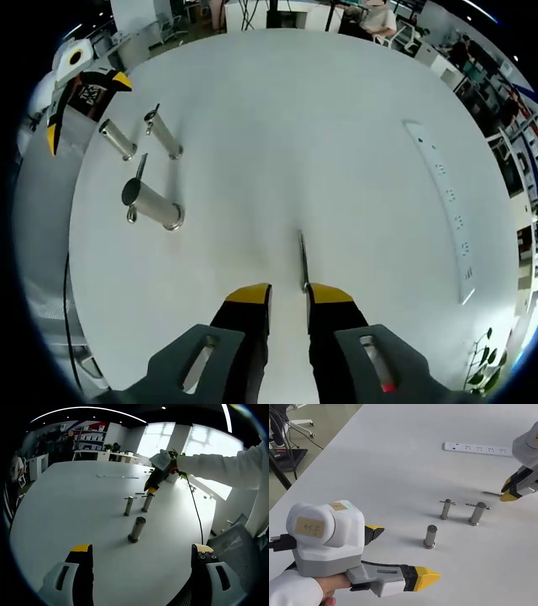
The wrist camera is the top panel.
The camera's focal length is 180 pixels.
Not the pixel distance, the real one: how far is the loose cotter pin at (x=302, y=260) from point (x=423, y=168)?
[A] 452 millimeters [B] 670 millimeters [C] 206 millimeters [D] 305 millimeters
C

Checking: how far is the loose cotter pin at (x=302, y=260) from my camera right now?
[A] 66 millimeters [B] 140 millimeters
B

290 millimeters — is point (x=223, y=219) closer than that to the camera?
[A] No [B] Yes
B

